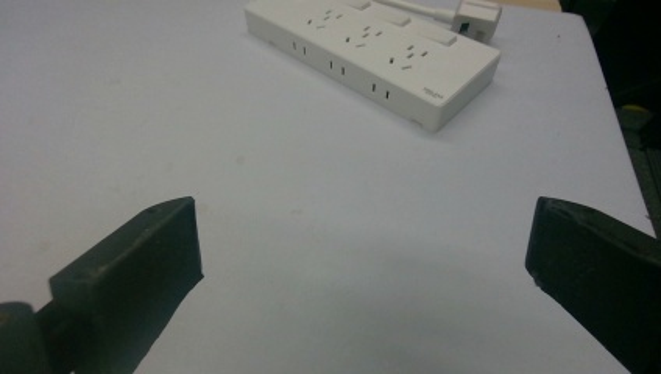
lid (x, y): Not in this picture
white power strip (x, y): column 374, row 59
